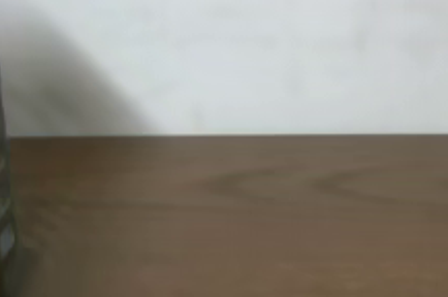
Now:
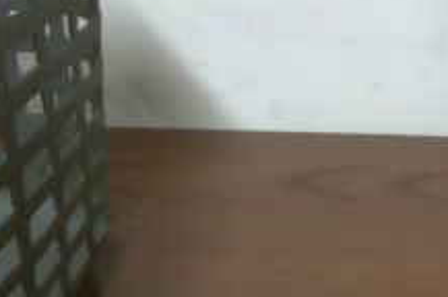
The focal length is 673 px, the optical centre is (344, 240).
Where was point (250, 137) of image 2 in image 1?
[170, 142]
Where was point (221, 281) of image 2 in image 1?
[140, 290]
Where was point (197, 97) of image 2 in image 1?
[113, 104]
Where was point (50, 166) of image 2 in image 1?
out of view
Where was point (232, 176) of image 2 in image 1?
[152, 182]
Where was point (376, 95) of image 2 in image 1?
[297, 96]
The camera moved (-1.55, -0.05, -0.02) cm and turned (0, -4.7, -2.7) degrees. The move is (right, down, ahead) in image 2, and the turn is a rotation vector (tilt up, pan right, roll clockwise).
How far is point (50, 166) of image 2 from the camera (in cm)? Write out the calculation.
Match in image 1: out of view, so can't triangulate
Depth by eye ≈ 29.3 cm
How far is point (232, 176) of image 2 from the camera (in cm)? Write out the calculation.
Match in image 1: (152, 182)
Lens distortion: small
Corrected for the turn = (152, 182) rotated by (0, 4.7, 2.7) degrees = (213, 176)
Shift in x = 213 − 232 = -19 px
Pixels from centre = 213 − 344 = -131 px
Depth = (focal length × move right − pixels from centre × move ahead) ÷ shift = (673 × (-1.55) − (-131) × (-0.02)) ÷ (-19) = (-1043.15 − 2.62) ÷ (-19) = -1045.77 ÷ (-19) = 55.0 cm
